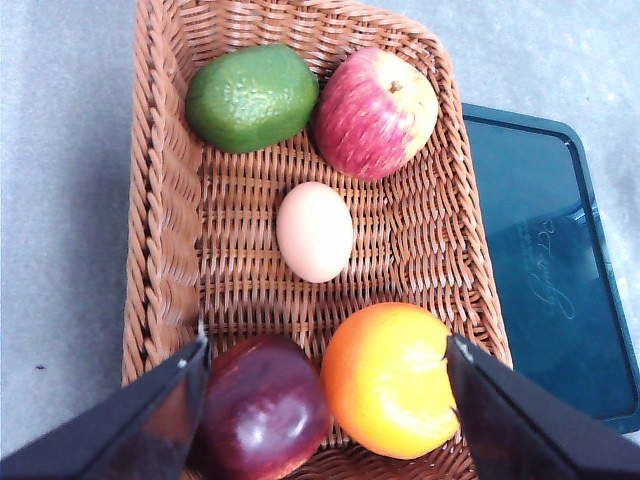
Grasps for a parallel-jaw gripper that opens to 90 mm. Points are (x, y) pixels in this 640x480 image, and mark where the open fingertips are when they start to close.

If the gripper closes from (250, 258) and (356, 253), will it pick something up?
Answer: Yes

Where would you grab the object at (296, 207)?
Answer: [[280, 182], [336, 293]]

